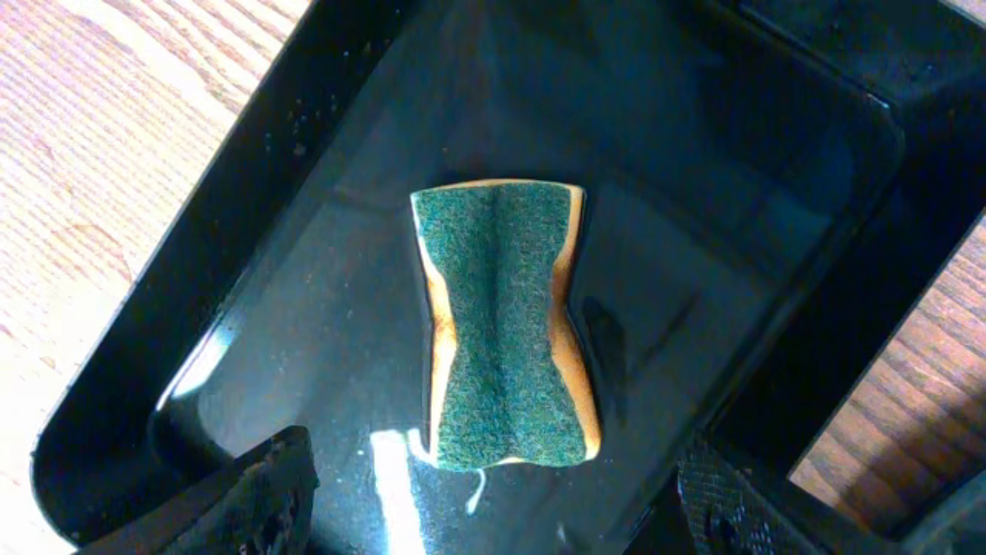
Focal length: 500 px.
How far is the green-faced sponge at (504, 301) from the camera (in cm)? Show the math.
Physical size ≈ 8.6 cm
Endpoints: (496, 181), (516, 461)
Apparent size = √((516 − 496)² + (461 − 181)²) = 281 px
Depth = focal length × physical size / apparent size = 500 × 8.6 / 281 = 15.3 cm
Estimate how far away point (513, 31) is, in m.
0.18
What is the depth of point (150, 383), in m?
0.18
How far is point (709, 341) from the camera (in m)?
0.18
